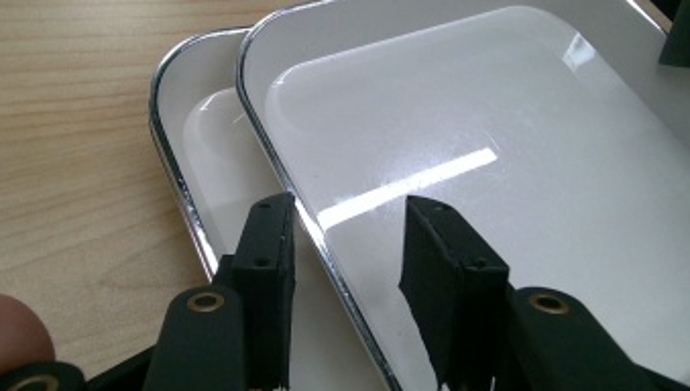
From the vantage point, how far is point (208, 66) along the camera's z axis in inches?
4.99

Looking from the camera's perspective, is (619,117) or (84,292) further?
(619,117)

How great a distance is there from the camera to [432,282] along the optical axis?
8.2cm

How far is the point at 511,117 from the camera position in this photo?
17.5cm

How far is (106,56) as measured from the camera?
141mm

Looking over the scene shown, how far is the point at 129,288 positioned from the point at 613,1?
21.1 cm

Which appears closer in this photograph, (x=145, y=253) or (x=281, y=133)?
(x=145, y=253)

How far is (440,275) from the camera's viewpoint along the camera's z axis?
0.079 m

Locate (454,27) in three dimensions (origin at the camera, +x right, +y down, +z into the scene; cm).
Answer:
(4.5, -6.9, 18.8)

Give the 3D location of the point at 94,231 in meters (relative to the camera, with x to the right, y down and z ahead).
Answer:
(-0.067, 0.009, 0.111)

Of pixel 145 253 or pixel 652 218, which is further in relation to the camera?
pixel 652 218

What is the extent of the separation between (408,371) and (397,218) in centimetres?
4.5

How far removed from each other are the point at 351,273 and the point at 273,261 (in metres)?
0.042

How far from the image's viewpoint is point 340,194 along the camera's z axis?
0.129 meters

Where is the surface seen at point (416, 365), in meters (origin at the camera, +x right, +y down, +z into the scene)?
(0.016, 0.039, 0.102)

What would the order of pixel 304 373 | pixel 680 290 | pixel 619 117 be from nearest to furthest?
1. pixel 304 373
2. pixel 680 290
3. pixel 619 117

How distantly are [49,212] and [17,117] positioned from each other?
1.31 inches

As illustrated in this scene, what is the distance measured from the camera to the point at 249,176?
125mm

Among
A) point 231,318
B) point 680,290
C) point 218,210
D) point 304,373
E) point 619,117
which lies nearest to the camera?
point 231,318

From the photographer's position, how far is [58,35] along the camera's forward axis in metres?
0.138

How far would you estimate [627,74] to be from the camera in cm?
19.3

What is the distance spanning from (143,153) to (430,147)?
0.309 feet

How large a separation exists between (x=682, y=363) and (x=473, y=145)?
0.089 metres
